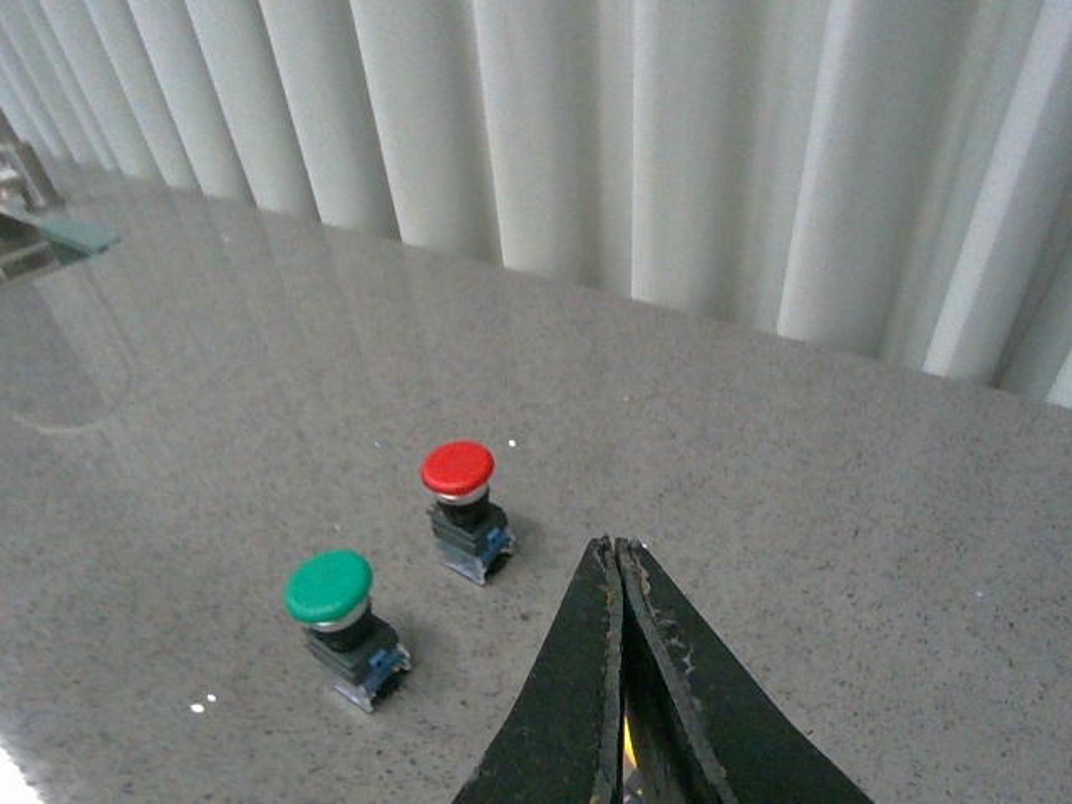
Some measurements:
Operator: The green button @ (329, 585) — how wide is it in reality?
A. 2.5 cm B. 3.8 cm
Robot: B. 3.8 cm
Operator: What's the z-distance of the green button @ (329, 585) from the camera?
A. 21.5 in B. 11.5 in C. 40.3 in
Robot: B. 11.5 in
